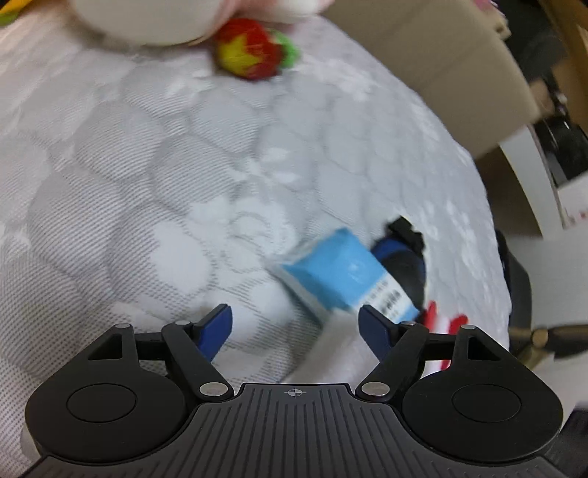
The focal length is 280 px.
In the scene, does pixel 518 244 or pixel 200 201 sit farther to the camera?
pixel 518 244

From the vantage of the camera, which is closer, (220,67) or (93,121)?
(93,121)

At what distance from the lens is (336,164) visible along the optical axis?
29.6 cm

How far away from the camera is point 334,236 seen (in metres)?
0.21

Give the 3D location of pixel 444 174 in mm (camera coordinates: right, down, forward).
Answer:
(310, -145, 496)

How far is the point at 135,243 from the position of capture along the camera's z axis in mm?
153

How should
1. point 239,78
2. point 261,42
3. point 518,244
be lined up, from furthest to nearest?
point 518,244 > point 239,78 > point 261,42

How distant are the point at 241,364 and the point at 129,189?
0.14 m

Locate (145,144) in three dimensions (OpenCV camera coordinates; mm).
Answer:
(-112, -75, 175)

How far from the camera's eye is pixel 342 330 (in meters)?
0.18

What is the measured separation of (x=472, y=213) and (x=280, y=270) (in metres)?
0.53

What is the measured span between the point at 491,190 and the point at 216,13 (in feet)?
6.48

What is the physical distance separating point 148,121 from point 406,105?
1.774ft

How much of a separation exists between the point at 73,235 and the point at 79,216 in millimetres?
13

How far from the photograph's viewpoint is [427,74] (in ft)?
1.87

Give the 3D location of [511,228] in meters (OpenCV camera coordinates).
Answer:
(1.348, -0.104, 1.317)

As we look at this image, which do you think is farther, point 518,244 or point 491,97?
point 518,244

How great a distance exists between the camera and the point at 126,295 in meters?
0.14

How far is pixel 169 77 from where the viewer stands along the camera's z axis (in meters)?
0.20

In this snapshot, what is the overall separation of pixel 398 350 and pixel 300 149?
0.23 meters

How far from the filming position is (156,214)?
0.17 m

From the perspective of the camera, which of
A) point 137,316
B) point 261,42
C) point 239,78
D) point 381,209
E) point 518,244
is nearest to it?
point 137,316

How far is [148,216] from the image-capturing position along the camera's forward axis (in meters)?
0.16
